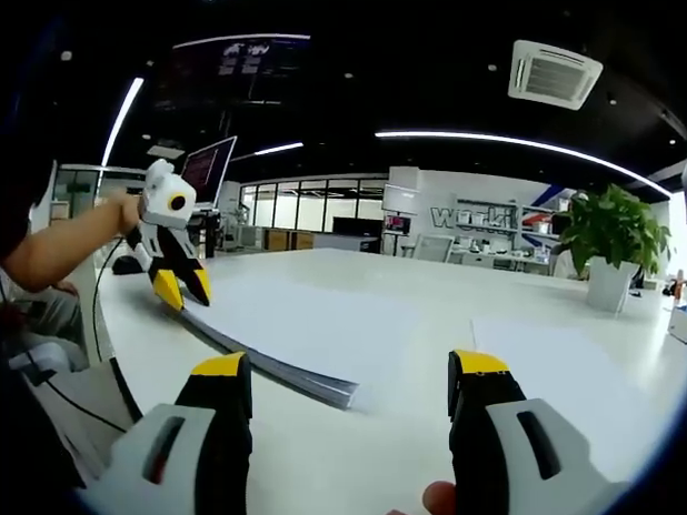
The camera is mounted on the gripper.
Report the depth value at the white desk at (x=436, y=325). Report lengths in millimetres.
291 millimetres.
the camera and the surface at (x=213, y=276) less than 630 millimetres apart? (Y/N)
Y.
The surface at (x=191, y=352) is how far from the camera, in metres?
0.171 metres.
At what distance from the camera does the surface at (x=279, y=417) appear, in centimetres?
11.9 centimetres.
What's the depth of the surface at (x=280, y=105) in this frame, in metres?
0.643 metres.
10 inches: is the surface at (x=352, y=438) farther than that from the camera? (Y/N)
N.
